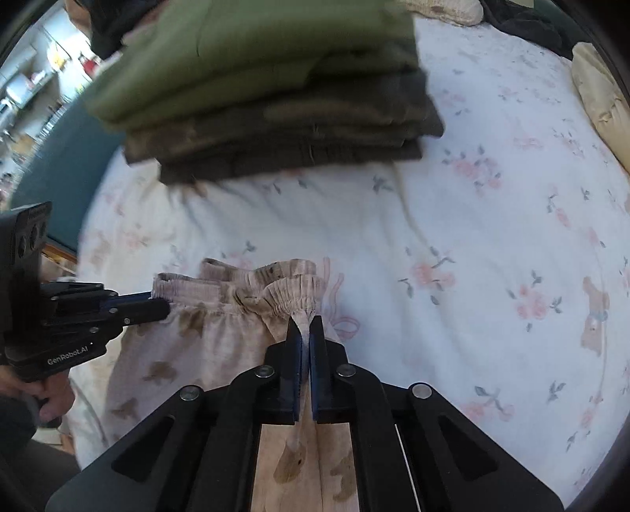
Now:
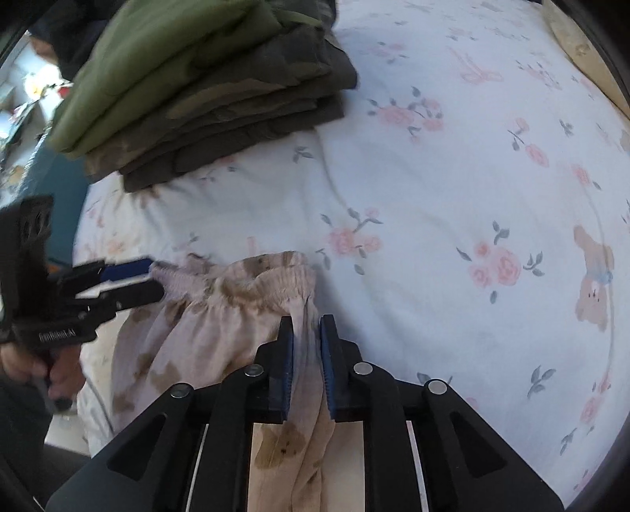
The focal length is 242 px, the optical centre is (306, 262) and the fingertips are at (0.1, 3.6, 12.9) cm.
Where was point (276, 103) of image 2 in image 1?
[373, 134]
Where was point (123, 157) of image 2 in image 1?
[181, 144]
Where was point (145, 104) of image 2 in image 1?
[233, 95]
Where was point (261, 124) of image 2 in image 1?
[345, 148]
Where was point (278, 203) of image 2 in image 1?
[357, 228]
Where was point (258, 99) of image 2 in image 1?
[360, 126]
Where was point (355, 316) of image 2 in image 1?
[430, 340]
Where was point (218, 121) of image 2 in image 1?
[310, 135]
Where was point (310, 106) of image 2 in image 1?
[398, 143]
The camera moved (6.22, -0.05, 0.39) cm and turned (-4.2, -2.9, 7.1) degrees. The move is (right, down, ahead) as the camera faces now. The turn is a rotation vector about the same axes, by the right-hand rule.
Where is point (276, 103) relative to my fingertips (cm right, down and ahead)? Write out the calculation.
Same point in image 1: (373, 134)
Lens distortion: too large to triangulate
Depth by eye ≈ 13.6 cm
Right of the camera ≈ -2.0 cm
Down from the camera ≈ -10.6 cm
From the fingertips = (right, down, depth) − fingertips = (-2.0, -10.6, 13.6) − (0.1, 3.6, 12.9) = (-2.1, -14.2, 0.7) cm
Between the fingers? no
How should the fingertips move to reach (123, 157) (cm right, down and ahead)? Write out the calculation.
Same point in image 1: (181, 144)
Lens distortion: too large to triangulate
Depth by eye ≈ 16.3 cm
Right of the camera ≈ -17.3 cm
Down from the camera ≈ -9.9 cm
From the fingertips = (right, down, depth) − fingertips = (-17.3, -9.9, 16.3) − (0.1, 3.6, 12.9) = (-17.4, -13.5, 3.4) cm
Between the fingers? no
